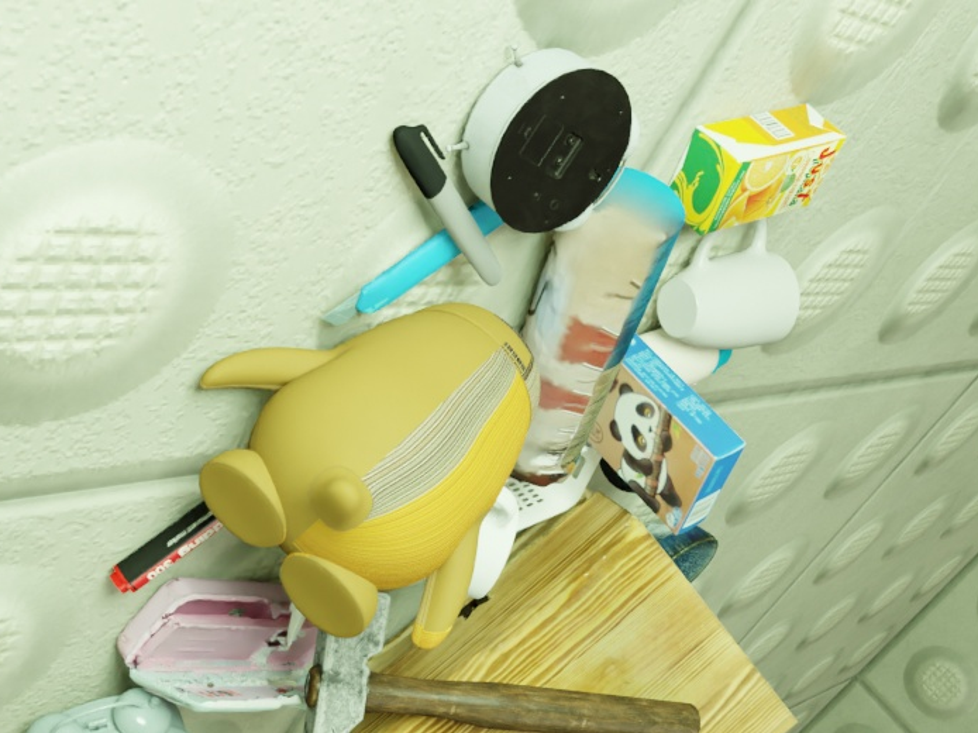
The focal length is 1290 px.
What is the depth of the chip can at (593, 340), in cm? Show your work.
Edges: (650, 174), (516, 475)
Actual size across the view ~ 21.9 cm
Size in the image = sqrt((650 - 516)**2 + (475 - 174)**2) = 329 px
Distance from the camera = focal length * actual size / size in the image = 1290 * 21.9 / 329 = 85.9 cm
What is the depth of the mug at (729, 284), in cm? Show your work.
Edges: (656, 296), (800, 296)
Actual size across the view ~ 10.6 cm
Size in the image = 800 - 656 = 144 px
Distance from the camera = focal length * actual size / size in the image = 1290 * 10.6 / 144 = 95.0 cm
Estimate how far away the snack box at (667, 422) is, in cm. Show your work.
Edges: (639, 336), (677, 532)
Actual size across the view ~ 14.2 cm
Size in the image = sqrt((677 - 639)**2 + (532 - 336)**2) = 200 px
Distance from the camera = focal length * actual size / size in the image = 1290 * 14.2 / 200 = 91.6 cm
